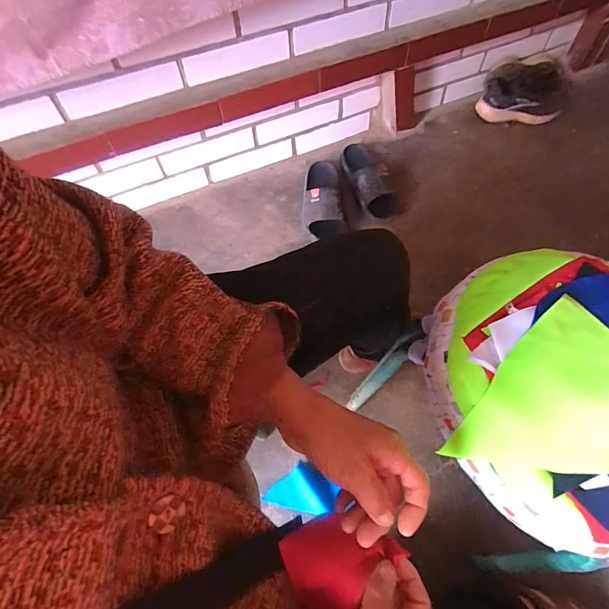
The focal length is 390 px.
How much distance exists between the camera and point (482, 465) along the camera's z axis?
35.0 centimetres

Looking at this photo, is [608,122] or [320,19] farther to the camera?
[608,122]

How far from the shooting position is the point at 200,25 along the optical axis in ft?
2.25

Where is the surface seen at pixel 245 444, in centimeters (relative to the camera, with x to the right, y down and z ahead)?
(-5.5, 13.1, 36.9)

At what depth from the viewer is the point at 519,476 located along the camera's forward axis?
0.33m

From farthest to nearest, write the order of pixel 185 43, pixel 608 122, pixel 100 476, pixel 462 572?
pixel 608 122, pixel 185 43, pixel 462 572, pixel 100 476

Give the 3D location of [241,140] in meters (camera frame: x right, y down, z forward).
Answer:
(-0.157, -0.410, 0.981)

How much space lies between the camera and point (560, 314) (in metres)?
0.37

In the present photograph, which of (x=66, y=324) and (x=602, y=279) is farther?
(x=602, y=279)

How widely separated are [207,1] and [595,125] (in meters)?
1.07

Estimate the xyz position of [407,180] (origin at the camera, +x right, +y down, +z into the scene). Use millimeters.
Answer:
(259, -313, 982)

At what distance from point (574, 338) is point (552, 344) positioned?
2.1 centimetres

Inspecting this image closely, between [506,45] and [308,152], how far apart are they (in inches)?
25.26

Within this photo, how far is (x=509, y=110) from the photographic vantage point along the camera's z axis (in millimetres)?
1113

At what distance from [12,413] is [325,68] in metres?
0.93

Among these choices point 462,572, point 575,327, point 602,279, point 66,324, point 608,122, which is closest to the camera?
point 66,324

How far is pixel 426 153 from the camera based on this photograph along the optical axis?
1.11 m

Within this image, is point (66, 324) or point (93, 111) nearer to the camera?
point (66, 324)

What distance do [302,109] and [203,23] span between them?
0.34 meters

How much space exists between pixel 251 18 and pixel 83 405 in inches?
32.02

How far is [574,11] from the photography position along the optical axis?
1.08 meters

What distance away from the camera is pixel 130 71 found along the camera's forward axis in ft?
2.50

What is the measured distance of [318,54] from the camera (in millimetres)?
875
